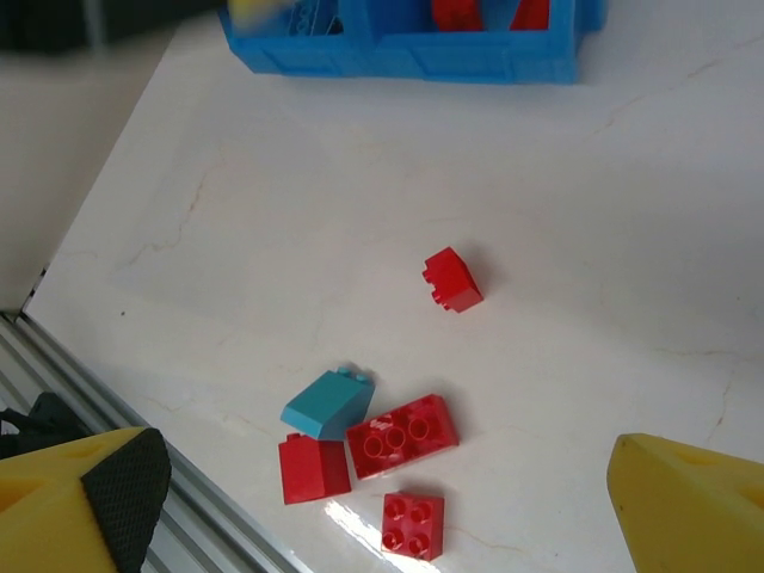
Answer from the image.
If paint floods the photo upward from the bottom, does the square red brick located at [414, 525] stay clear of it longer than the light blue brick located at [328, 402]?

No

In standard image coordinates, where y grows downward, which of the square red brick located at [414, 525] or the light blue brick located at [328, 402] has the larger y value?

The square red brick

